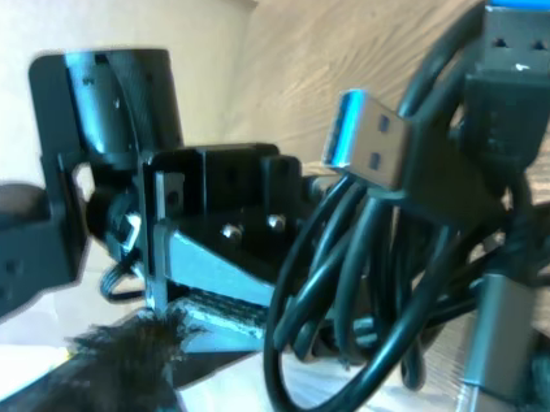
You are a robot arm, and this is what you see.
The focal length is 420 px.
viewer distance to the silver-sleeved plug at (496, 333): 79 mm
left or right the silver-sleeved plug at (496, 333): right
